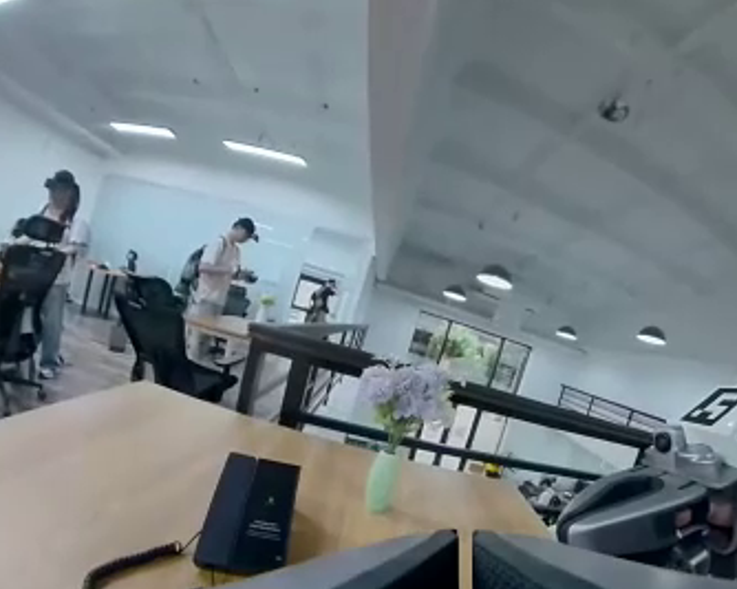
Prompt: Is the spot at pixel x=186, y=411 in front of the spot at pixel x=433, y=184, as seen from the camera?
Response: Yes

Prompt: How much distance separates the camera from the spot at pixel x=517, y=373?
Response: 6.04 m

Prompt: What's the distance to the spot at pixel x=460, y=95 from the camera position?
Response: 3.28 m

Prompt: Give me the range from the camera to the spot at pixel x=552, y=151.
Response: 3.32 m

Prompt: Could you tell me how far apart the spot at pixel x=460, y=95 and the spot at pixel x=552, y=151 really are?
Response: 1.17 m

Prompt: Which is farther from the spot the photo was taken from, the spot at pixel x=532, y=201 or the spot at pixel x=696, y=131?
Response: The spot at pixel x=532, y=201

